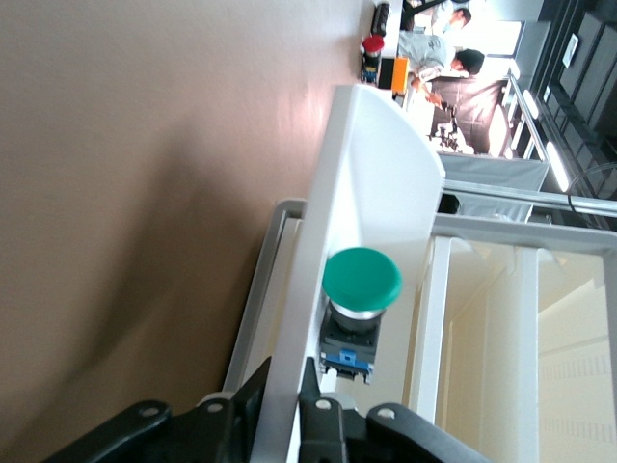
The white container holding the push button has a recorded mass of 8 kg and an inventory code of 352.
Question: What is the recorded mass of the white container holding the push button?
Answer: 8 kg

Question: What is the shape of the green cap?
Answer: Round and flat, like a disc.

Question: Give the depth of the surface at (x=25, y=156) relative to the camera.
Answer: ~0.12 meters

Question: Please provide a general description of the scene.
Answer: A black gripper is positioned above a white container holding a push button, beside a broad brown surface and some pale, divided compartments. In the background, people are visible in a brightly lit indoor workspace, and a few other small items rest near the far end of the brown surface.

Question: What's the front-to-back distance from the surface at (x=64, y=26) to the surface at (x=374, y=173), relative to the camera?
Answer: ~0.12 meters

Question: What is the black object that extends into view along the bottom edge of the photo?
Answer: It is the black two-fingered gripper that belongs to the robot or hand-held device carrying the camera.

